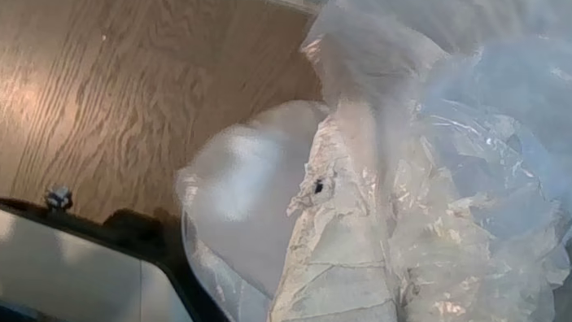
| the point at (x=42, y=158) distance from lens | 87.8 centimetres |
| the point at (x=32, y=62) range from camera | 88.9 centimetres |
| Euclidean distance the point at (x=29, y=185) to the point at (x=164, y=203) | 22.8 centimetres |
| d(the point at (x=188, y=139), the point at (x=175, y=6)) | 21.7 centimetres |
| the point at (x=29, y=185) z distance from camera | 87.9 centimetres |
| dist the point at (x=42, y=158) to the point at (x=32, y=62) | 16.0 centimetres |
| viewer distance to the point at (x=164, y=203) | 84.1 centimetres |
